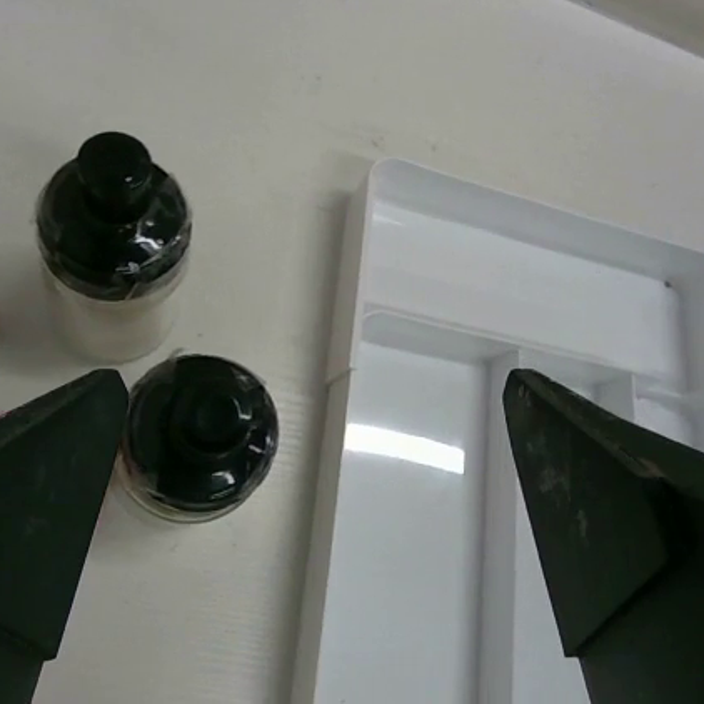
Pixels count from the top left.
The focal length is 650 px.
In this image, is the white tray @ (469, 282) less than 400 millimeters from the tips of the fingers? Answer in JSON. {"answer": true}
